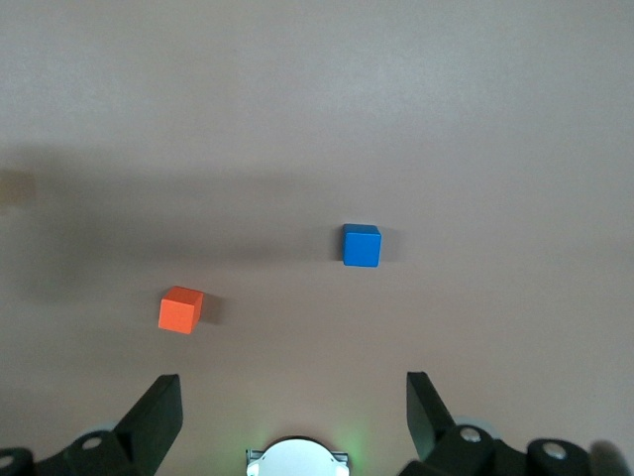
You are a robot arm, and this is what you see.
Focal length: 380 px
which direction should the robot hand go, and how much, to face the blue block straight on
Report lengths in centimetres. right 7cm, up 1cm
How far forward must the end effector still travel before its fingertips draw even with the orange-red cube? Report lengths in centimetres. ~40cm
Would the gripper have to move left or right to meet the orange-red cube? left
